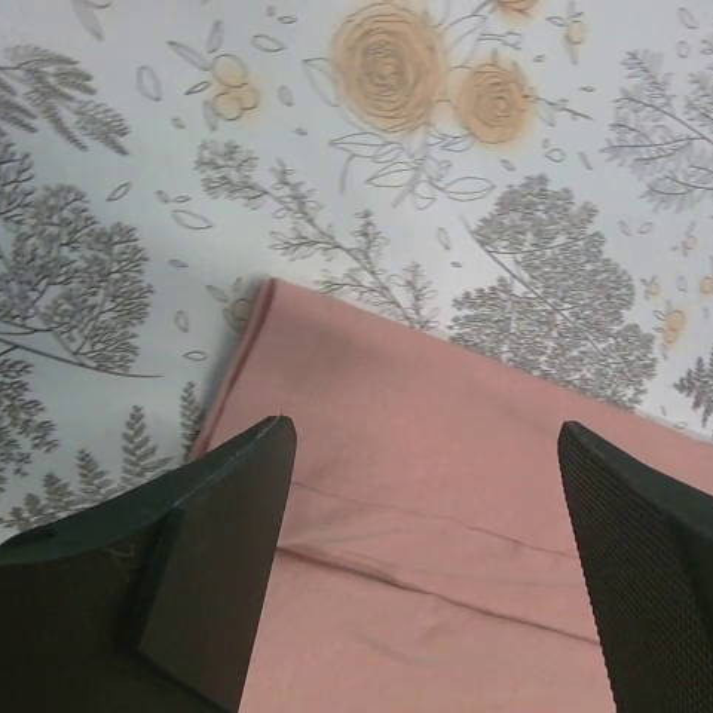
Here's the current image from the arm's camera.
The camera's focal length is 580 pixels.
Is the pink cloth at column 427, row 593 less than 23 cm away from the gripper tips or not? Return a boolean.
Answer:
true
